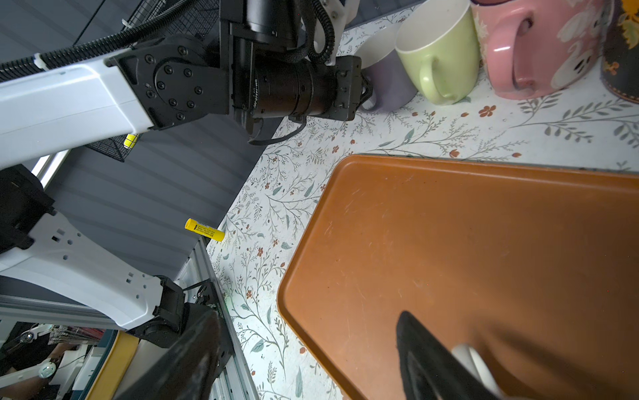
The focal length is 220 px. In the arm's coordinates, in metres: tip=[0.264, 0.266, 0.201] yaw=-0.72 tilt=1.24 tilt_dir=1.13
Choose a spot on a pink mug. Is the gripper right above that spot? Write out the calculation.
Pink mug: pixel (537, 36)
Where the gripper would land: (434, 355)
Offset right in the image ≈ 0.176 m
Offset up in the image ≈ 0.194 m
Image right, in the arm's axes = (cos(yaw), sin(yaw)) = (cos(-0.72), sin(-0.72)) = (0.752, -0.659)
Image up, in the arm's axes = (-sin(yaw), cos(yaw)) = (0.659, 0.752)
Move = offset right × image right + offset up × image up = 0.176 × (0.752, -0.659) + 0.194 × (0.659, 0.752) = (0.260, 0.030) m
Target = tip + move = (0.264, 0.266) + (0.260, 0.030) = (0.524, 0.296) m
Length of the move = √(0.260² + 0.030²) = 0.262 m
Lined up (within 0.02 m)? 0.262 ≥ 0.02, so no
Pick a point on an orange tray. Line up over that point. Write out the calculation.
Orange tray: pixel (502, 250)
Where the gripper would land: (434, 355)
Offset right in the image ≈ 0.085 m
Offset up in the image ≈ 0.070 m
Image right, in the arm's axes = (cos(yaw), sin(yaw)) = (cos(-0.72), sin(-0.72)) = (0.752, -0.659)
Image up, in the arm's axes = (-sin(yaw), cos(yaw)) = (0.659, 0.752)
Move = offset right × image right + offset up × image up = 0.085 × (0.752, -0.659) + 0.070 × (0.659, 0.752) = (0.110, -0.003) m
Target = tip + move = (0.264, 0.266) + (0.110, -0.003) = (0.374, 0.263) m
Length of the move = √(0.110² + (-0.003)²) = 0.110 m
Lined up already (within 0.02 m)? 0.110 ≥ 0.02, so no
